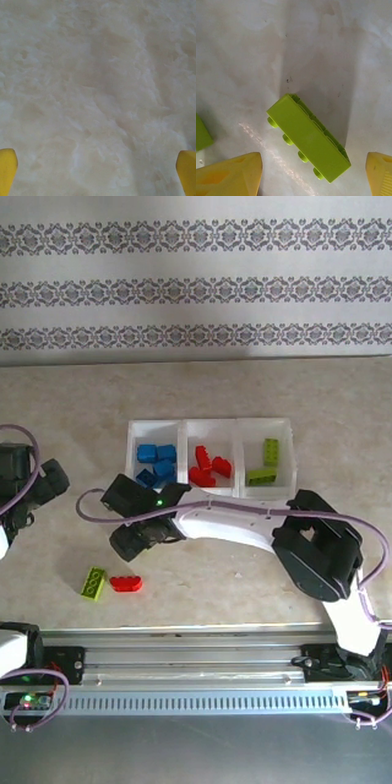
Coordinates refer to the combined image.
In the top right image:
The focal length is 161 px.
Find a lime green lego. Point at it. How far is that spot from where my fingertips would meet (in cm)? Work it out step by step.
Where the fingertips would meet: pixel (314, 160), depth ~ 9.3 cm
Lime green lego: pixel (308, 136), depth ~ 10.4 cm
Forward = object depth - fingertip depth = 10.4 - 9.3 = 1.1 cm
Right of the fingertips ~ -0.4 cm
Down from the fingertips ~ -1.1 cm
Distance = sqrt(forward**2 + right**2 + down**2) = sqrt(1.1**2 + (-0.4)**2 + (-1.1)**2) = 1.6 cm
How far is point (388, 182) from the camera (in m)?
0.068
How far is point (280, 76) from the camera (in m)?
0.136
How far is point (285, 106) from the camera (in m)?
0.104
